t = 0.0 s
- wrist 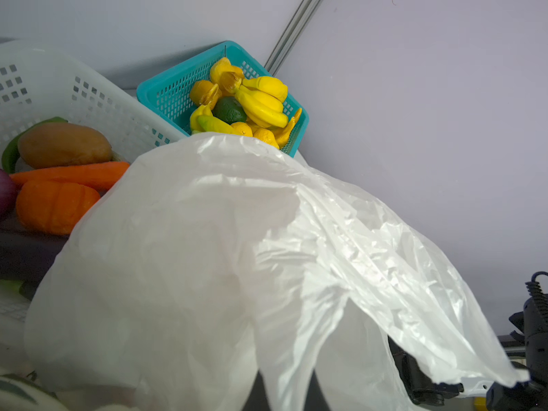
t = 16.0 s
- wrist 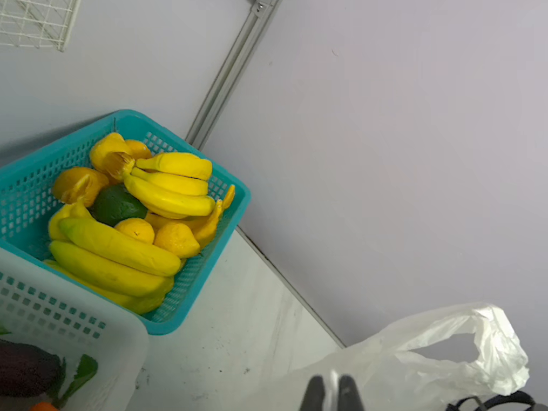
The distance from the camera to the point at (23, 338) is 43 cm.
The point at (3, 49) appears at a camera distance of 48 cm.
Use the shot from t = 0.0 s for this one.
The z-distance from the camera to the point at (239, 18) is 52 cm.
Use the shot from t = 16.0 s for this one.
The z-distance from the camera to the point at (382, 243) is 69 cm.
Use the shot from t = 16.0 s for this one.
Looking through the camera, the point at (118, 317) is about 42 cm away.
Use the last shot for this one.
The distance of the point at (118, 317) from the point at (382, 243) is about 46 cm.
